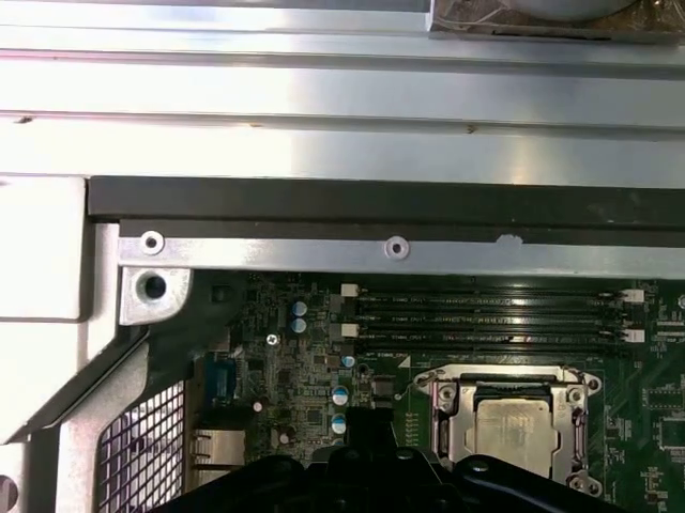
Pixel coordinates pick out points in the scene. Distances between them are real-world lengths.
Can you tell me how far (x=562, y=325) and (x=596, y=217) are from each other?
16.8 cm

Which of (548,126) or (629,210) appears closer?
(629,210)

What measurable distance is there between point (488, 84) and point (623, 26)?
0.087 metres

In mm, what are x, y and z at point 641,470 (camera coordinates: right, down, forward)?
(165, 114, 229)

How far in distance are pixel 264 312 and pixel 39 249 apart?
153mm

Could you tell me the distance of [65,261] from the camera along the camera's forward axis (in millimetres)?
85

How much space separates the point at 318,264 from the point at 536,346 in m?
0.188

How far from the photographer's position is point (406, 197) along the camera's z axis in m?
0.086

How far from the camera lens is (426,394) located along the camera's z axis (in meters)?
0.231

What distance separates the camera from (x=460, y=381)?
227 millimetres

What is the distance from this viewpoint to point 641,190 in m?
0.085

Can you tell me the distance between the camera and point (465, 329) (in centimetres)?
23.2

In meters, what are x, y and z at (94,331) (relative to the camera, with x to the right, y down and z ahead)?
(-0.051, 0.015, 0.088)

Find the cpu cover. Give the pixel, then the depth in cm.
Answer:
(459, 422), 22.4 cm

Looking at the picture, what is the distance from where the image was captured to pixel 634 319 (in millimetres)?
216

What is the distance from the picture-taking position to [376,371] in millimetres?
232

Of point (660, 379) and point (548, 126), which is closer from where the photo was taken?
point (660, 379)
